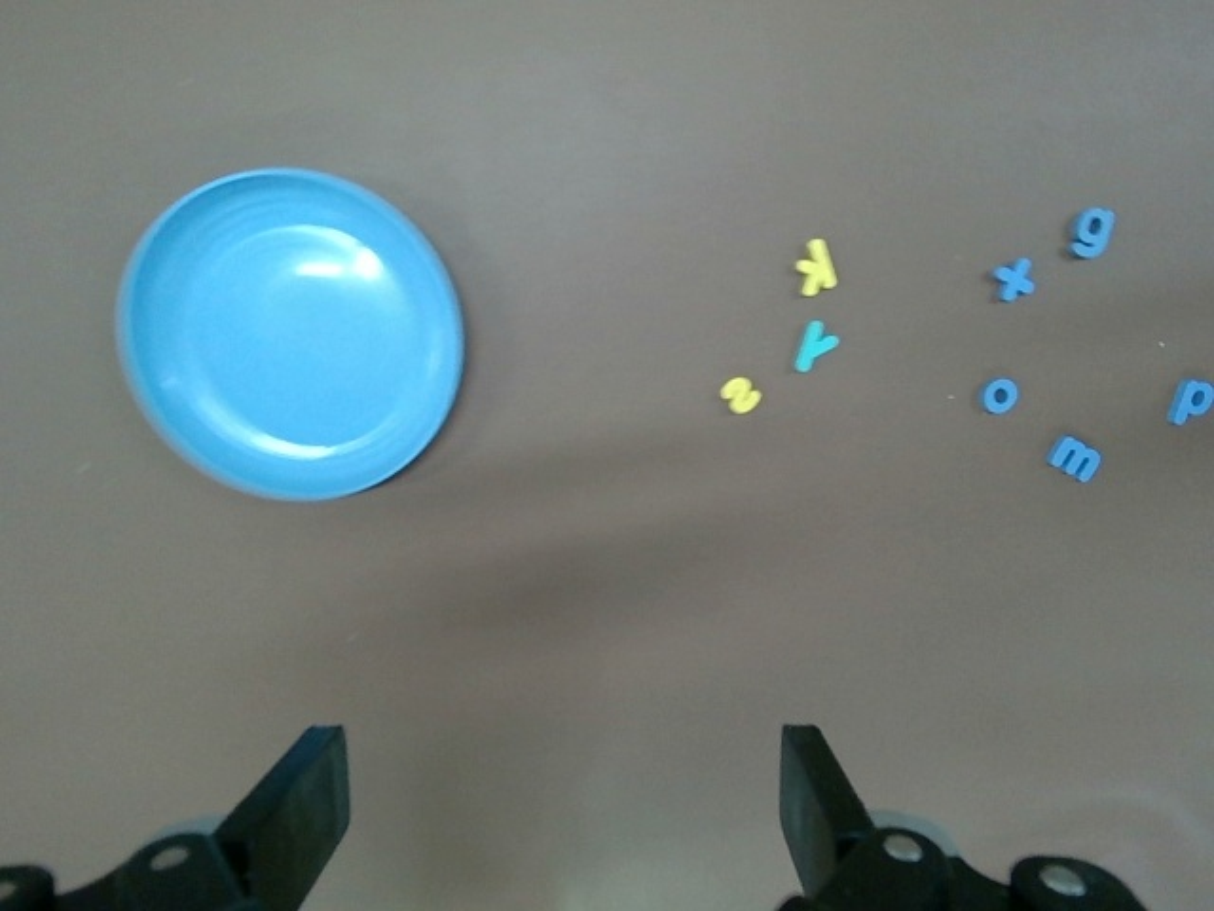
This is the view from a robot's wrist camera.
Does the width of the blue plate seen at x=293, y=327 exceed 10 cm? Write 1 for yes and 0 for no.

1

